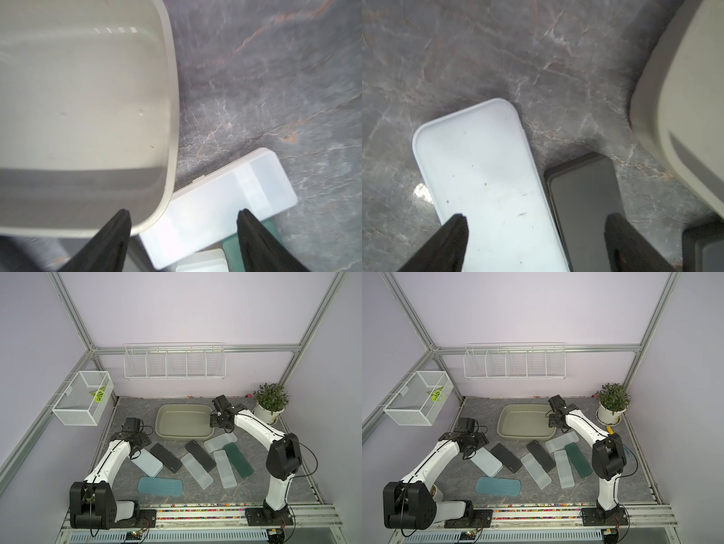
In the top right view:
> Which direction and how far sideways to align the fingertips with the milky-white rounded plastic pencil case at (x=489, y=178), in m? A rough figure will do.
0.04 m to the left.
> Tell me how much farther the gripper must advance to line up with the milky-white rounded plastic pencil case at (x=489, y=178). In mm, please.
63 mm.
